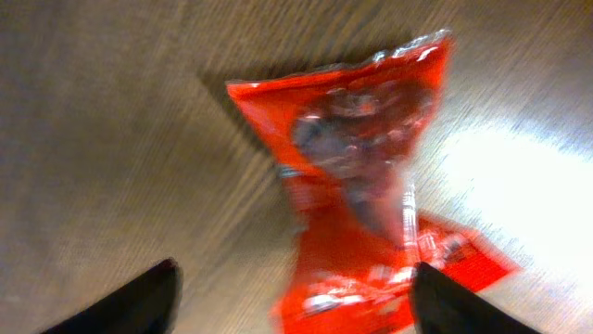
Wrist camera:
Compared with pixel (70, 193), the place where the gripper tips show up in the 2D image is lower.
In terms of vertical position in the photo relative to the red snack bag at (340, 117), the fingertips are further down.
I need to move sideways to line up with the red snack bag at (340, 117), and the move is 2 centimeters to the right.
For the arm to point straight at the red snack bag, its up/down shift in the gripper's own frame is 3 centimeters up.
